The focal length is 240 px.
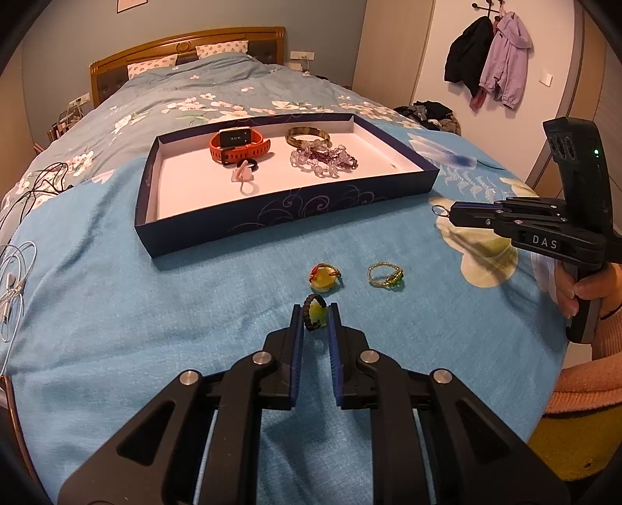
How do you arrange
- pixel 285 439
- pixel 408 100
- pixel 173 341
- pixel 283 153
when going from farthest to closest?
pixel 408 100 → pixel 283 153 → pixel 173 341 → pixel 285 439

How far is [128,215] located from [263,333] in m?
0.174

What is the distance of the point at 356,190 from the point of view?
0.201 meters

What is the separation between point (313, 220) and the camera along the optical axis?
0.198 meters

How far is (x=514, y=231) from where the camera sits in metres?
0.128

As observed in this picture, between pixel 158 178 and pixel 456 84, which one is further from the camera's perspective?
pixel 456 84

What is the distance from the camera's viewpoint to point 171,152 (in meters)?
0.252

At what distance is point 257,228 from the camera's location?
18.3 centimetres

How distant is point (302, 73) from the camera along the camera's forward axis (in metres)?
1.282

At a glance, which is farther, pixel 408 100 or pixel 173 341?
pixel 408 100

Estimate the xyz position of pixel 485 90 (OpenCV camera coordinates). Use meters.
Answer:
(1.090, -1.016, 0.954)

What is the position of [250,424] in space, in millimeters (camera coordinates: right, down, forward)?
(-15, 40, 43)

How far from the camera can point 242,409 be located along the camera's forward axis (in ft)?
0.154

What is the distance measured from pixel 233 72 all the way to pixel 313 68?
3.662 ft

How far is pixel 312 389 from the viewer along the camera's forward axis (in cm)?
11.1

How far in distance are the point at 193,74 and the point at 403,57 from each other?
1740mm

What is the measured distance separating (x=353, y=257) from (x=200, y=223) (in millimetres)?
114

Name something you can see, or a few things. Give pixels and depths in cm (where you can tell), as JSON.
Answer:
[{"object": "dark blue tray", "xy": [271, 211], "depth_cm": 17.7}, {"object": "pink ring", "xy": [243, 177]}, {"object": "gold-green beaded ring", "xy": [384, 276]}, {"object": "yellow stone", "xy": [314, 312], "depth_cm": 11.9}, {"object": "horn-coloured bangle", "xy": [308, 136]}, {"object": "yellow-stone ring", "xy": [324, 278]}]
